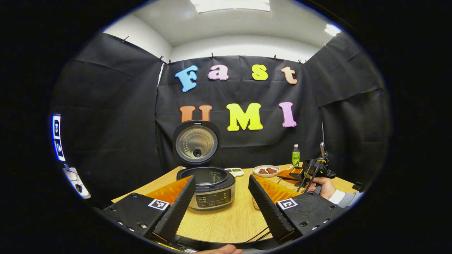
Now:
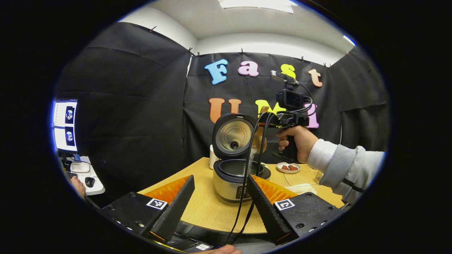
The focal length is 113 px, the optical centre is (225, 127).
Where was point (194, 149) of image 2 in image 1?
[170, 158]
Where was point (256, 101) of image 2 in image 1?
[227, 106]
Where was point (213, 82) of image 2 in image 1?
[183, 90]
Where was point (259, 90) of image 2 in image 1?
[230, 94]
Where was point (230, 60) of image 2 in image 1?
[200, 66]
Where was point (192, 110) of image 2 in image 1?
[163, 120]
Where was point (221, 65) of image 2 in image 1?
[191, 72]
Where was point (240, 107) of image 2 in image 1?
[211, 113]
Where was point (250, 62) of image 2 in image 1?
[220, 66]
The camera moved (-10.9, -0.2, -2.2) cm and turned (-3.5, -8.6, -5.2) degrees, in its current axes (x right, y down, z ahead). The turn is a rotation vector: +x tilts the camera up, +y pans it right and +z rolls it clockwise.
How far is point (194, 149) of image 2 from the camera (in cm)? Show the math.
In image 1: (170, 158)
Lens distortion: too large to triangulate
Depth ≈ 106.5 cm
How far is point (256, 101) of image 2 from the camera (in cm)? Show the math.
In image 1: (227, 106)
Lens distortion: too large to triangulate
Depth ≈ 104.3 cm
